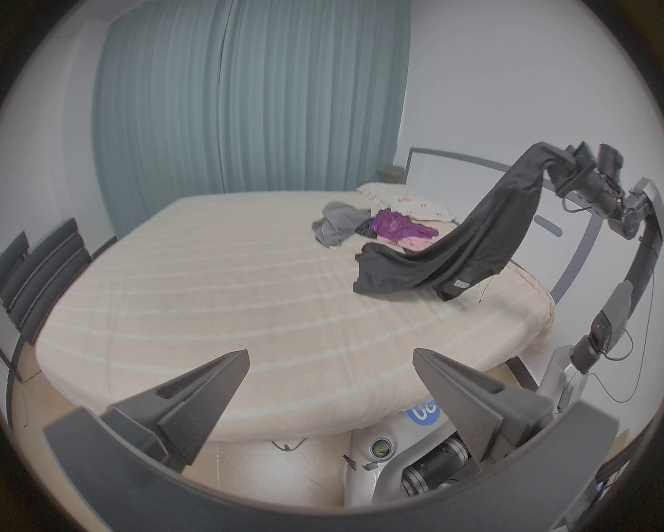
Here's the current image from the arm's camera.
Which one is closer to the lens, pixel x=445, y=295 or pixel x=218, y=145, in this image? pixel x=445, y=295
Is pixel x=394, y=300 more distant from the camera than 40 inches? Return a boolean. false
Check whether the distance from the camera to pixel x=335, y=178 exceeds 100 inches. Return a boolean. false
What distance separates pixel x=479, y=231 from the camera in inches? 11.4
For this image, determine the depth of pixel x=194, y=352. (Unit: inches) 10.9
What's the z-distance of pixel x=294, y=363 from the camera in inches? 11.6
